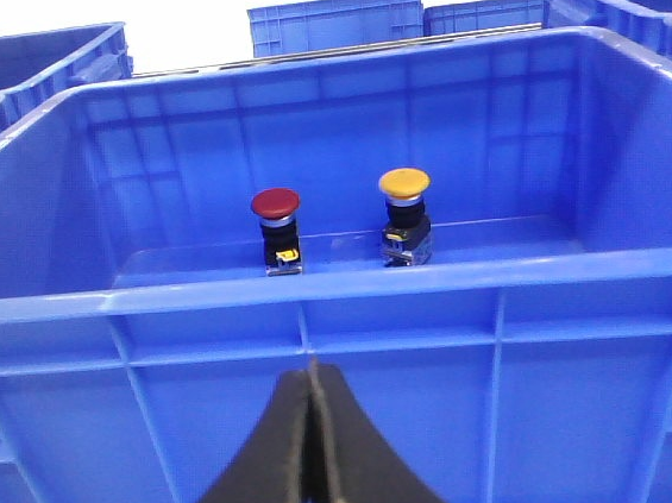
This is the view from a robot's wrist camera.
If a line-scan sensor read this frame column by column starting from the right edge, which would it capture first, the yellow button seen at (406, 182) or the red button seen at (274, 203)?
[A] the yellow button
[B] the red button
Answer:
[A]
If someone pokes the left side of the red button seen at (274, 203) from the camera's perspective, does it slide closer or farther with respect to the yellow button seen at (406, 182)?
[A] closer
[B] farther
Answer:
[A]
